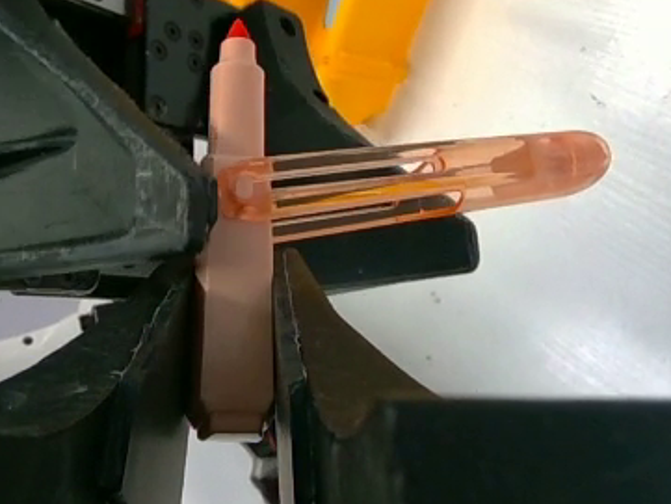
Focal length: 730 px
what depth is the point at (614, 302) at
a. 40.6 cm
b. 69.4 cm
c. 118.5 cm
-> a
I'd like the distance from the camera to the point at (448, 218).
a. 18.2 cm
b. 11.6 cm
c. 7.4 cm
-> a
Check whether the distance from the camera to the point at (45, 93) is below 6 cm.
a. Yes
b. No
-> b
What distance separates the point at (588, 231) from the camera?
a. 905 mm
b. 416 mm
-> b
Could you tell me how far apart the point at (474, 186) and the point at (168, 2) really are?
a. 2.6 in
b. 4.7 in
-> b
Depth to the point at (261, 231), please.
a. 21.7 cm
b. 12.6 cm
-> b
